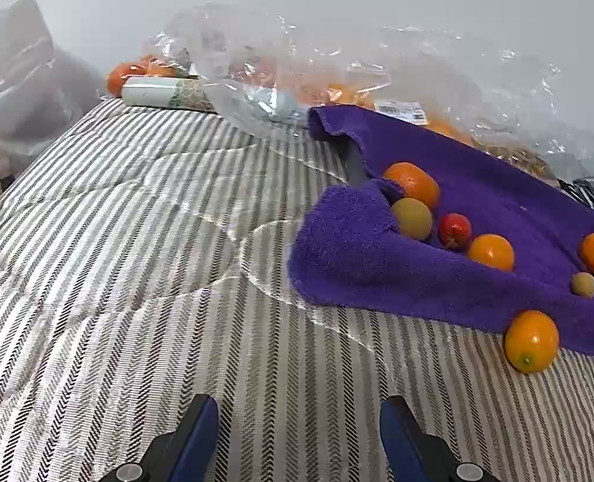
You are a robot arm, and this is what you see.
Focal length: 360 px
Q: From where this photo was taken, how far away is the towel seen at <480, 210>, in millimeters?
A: 285 mm
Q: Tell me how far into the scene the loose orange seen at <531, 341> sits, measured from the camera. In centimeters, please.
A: 14.8 cm
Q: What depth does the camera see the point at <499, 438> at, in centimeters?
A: 12.5 cm
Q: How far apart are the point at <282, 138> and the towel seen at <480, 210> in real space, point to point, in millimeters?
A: 183 mm
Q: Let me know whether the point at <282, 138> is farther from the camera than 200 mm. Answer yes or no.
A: yes
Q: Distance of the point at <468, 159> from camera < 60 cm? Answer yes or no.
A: yes
